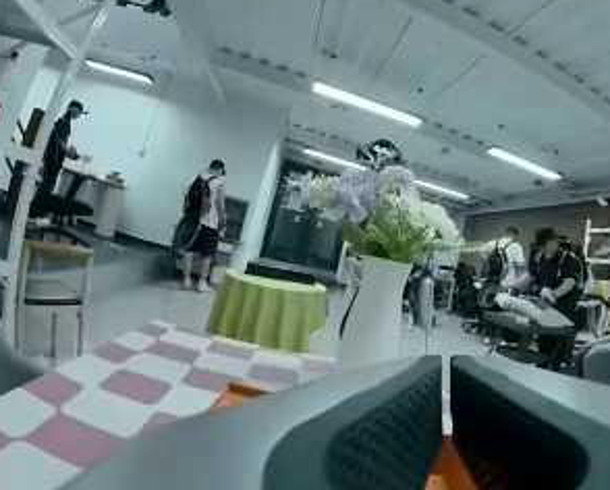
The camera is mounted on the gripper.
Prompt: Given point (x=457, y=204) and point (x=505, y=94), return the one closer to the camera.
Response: Point (x=505, y=94)

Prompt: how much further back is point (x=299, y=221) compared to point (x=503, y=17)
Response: 3.57 meters

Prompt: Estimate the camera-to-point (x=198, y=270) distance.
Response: 4.42 meters

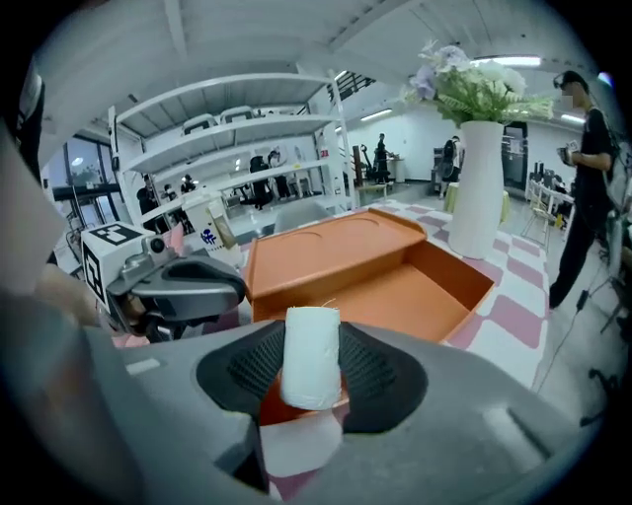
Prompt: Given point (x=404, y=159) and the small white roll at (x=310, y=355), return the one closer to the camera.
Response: The small white roll at (x=310, y=355)

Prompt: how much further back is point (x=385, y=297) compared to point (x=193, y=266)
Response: 0.04 meters

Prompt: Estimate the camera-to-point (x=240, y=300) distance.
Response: 0.12 meters

